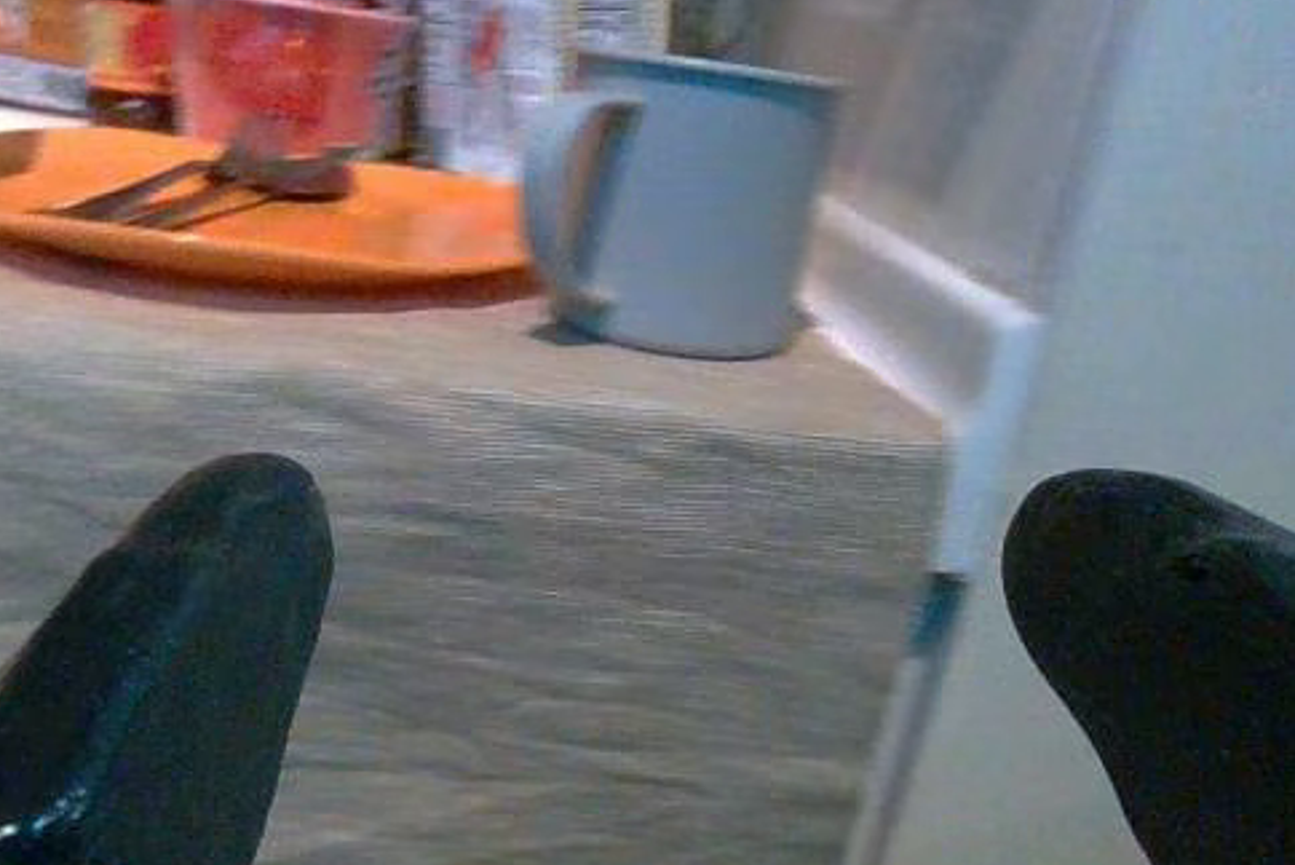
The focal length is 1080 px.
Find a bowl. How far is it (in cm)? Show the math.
Position in the image: (306, 65)
Endpoints: (173, 55), (401, 88)
Span in pixels = √((401 - 173)² + (88 - 55)²) = 230 px
Real span ≈ 11.1 cm
Depth = focal length · real span / span in pixels = 1080 · 11.1 / 230 = 52.1 cm
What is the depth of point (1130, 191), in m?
0.23
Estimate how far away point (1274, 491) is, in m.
0.26
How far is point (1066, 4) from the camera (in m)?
0.26
